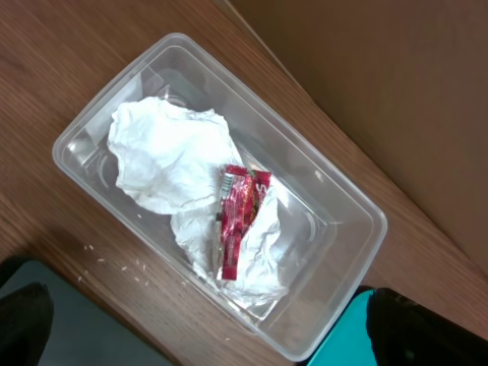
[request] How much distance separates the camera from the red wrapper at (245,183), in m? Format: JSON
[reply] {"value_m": 0.399}
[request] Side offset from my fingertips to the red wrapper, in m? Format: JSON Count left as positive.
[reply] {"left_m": -0.040}
